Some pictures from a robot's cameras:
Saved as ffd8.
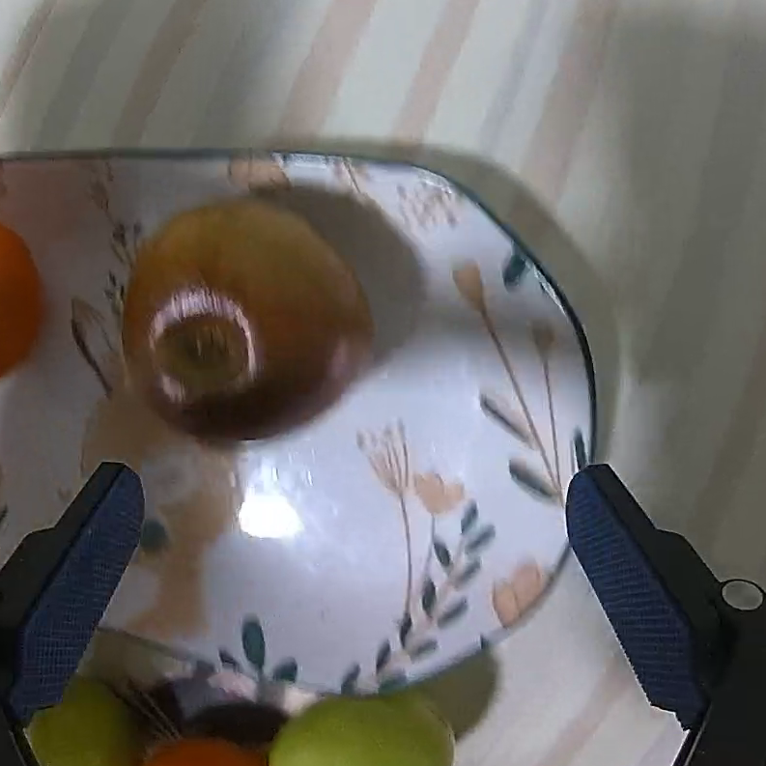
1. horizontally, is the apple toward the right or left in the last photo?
left
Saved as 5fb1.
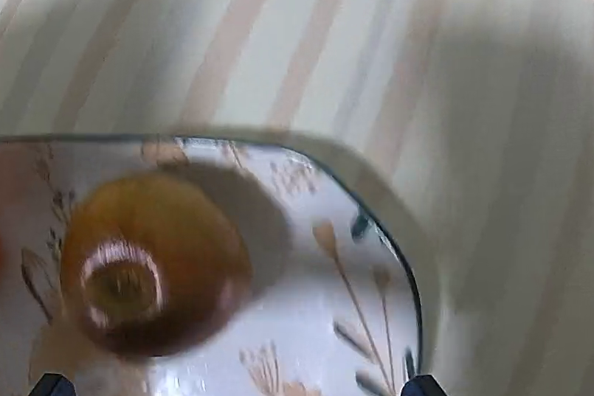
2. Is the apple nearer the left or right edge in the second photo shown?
left
